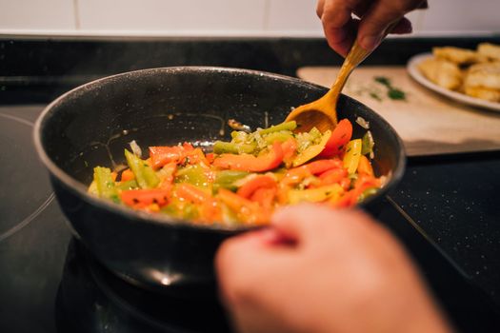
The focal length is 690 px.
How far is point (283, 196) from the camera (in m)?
0.494
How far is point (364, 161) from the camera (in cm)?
52.8
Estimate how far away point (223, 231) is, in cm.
38.8
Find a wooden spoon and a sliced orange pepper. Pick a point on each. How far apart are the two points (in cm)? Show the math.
Wooden spoon: pixel (329, 101), depth ~ 54.4 cm
Sliced orange pepper: pixel (251, 161), depth ~ 53.2 cm
Gap in the image plane ~ 7.8 cm
Depth gap = 54.4 - 53.2 = 1.2 cm
Total distance = sqrt(gap in the image plane**2 + depth gap**2) = sqrt(7.8**2 + 1.2**2) = 7.9 cm
